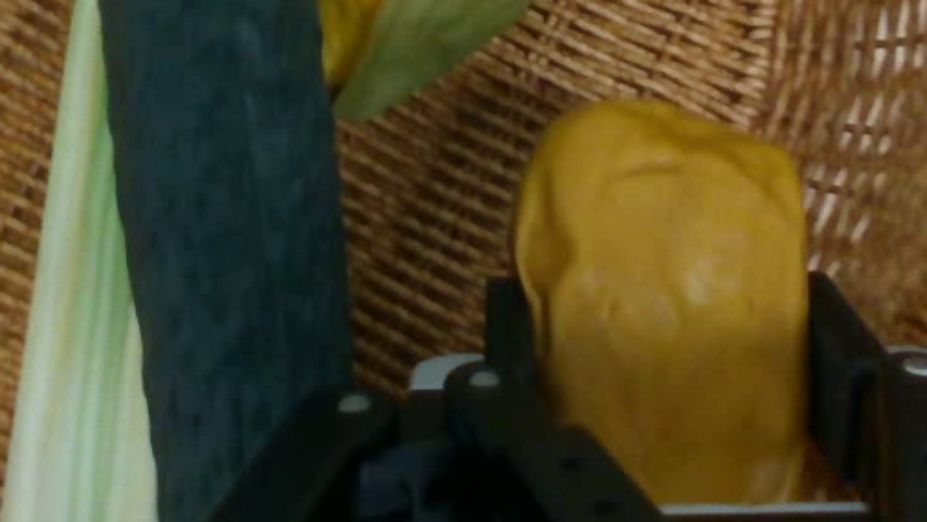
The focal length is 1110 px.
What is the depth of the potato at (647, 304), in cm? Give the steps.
Actual size ≈ 4.3 cm
Edges: (532, 315), (806, 291)
Size in the image = √((806 - 532)² + (315 - 291)²) = 275 px
Distance = focal length × actual size / size in the image = 1110 × 4.3 / 275 = 17.4 cm
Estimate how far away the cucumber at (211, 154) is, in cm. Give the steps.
Actual size ≈ 3.9 cm
Edges: (114, 164), (333, 142)
Size in the image = √((333 - 114)² + (164 - 142)²) = 220 px
Distance = focal length × actual size / size in the image = 1110 × 3.9 / 220 = 19.7 cm
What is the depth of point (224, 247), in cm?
19.2
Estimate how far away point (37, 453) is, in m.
0.218
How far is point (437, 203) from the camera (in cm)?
26.9
